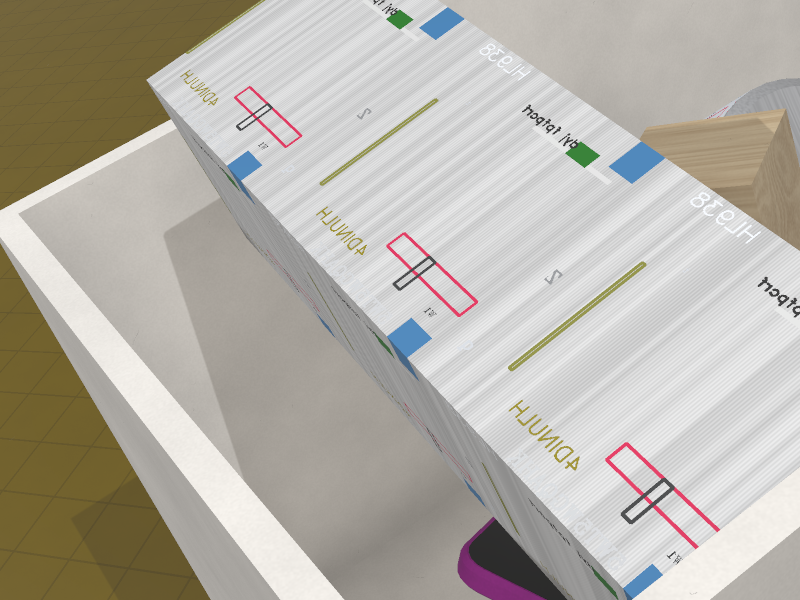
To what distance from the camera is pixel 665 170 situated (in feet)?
0.82

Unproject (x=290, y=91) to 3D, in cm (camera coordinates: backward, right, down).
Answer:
(-30.1, -2.9, -5.5)

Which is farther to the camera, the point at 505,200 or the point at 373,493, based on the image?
the point at 373,493

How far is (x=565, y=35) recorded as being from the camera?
447 millimetres

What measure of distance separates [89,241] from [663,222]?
20.5 cm

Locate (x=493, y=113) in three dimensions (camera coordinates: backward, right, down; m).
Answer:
(-0.275, 0.022, -0.044)

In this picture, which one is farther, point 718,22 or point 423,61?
point 718,22

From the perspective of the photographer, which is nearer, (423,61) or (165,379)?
(423,61)

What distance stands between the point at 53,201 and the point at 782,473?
24.7cm

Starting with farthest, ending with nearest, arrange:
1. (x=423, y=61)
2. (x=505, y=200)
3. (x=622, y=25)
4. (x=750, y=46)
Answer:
(x=750, y=46) → (x=622, y=25) → (x=423, y=61) → (x=505, y=200)

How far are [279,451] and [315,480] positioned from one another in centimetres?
2.5

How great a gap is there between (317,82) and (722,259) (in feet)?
0.40

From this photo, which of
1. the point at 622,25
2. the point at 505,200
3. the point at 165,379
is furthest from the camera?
the point at 622,25

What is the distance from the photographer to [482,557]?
0.32 m

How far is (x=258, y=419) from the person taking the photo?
1.442ft

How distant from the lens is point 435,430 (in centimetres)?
28.0

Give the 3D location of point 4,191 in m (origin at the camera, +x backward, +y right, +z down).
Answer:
(-0.911, -0.313, -0.086)

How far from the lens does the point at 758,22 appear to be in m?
0.50

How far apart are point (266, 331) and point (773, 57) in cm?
26.3

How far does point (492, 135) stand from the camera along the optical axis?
10.65 inches

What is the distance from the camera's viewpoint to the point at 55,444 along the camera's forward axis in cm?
63.1

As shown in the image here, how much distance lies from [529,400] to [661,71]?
29.4 cm

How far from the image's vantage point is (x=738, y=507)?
200 mm
